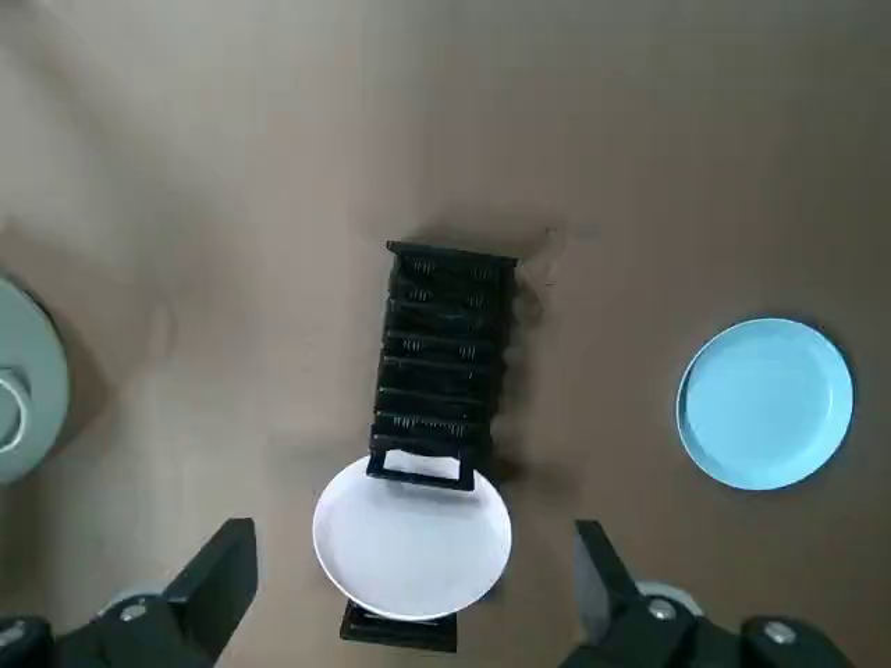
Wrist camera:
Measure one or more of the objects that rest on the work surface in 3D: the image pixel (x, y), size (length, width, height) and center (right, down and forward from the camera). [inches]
- black plastic dish rack: [446, 334]; [9.2, 4.9, 2.4]; [-0.1, 1.3, 21.6] in

